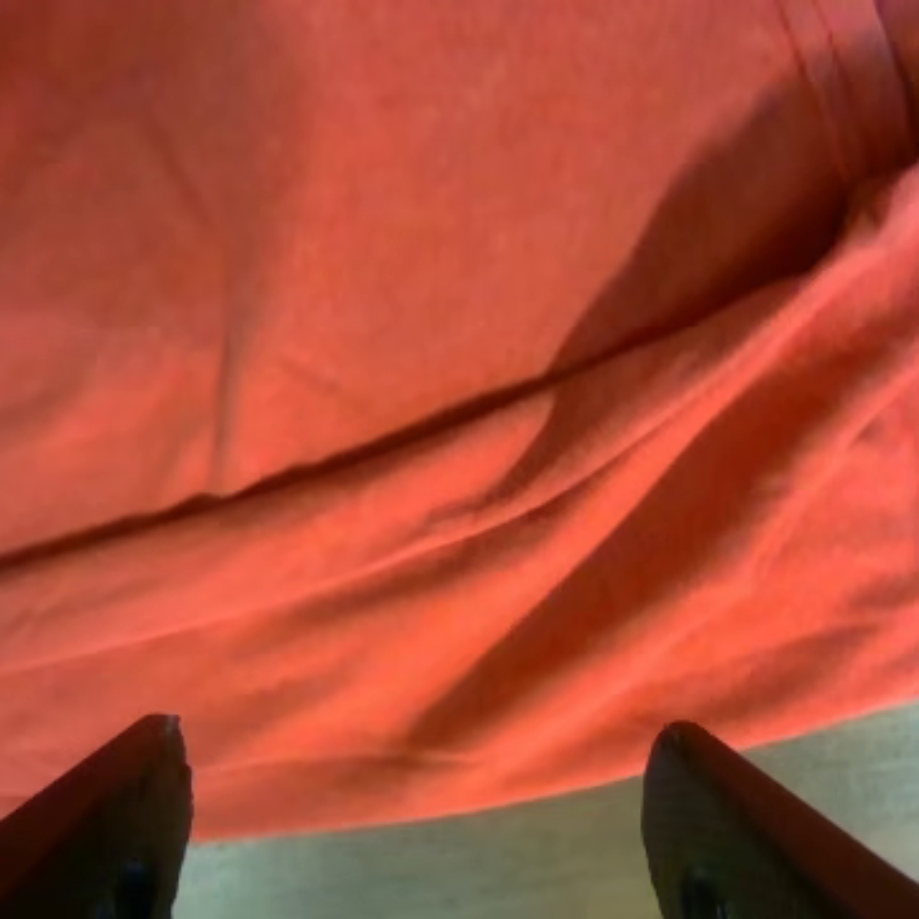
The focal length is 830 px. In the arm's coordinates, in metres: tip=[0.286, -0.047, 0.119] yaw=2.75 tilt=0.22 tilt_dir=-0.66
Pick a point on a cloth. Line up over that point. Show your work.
Cloth: pixel (427, 386)
Going straight down, the gripper lands at: (523, 417)
Offset right in the picture ~ -0.026 m
Offset up in the picture ~ 0.005 m
Picture right, in the arm's axes = (cos(yaw), sin(yaw)) = (cos(2.75), sin(2.75)) = (-0.924, 0.382)
Picture up, in the arm's axes = (-sin(yaw), cos(yaw)) = (-0.382, -0.924)
Move = offset right * picture right + offset up * picture up = -0.026 * (-0.924, 0.382) + 0.005 * (-0.382, -0.924) = (0.022, -0.015) m
New position = tip + move = (0.286, -0.047) + (0.022, -0.015) = (0.308, -0.062) m
Distance to move = sqrt(0.022**2 + (-0.015)**2) = 0.027 m
Lined up before moving (within 0.02 m)? 0.027 >= 0.02, so no
